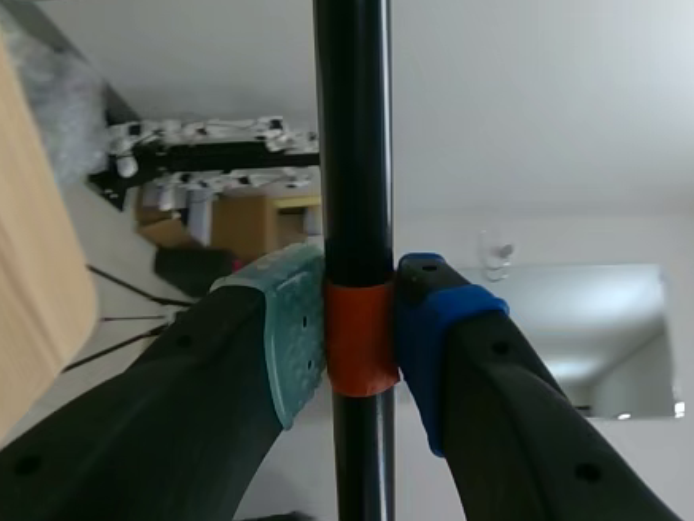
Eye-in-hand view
Estimate the distance from the camera to the point at (569, 145). (in cm)
I'd say 199 cm.
Let me know the depth of the point at (480, 124). (in cm)
It's about 192 cm away.
camera to the point at (224, 205) distance pls
(in cm)
Roughly 239 cm from the viewpoint.
What distance separates the point at (532, 167) from the camera (cm)?
215 cm.
What's the camera's distance to the point at (550, 345) (cm)?
It's 246 cm away.
How long would a straight line from the point at (532, 167) to the point at (224, 205) be (cm)?
I'd say 114 cm.
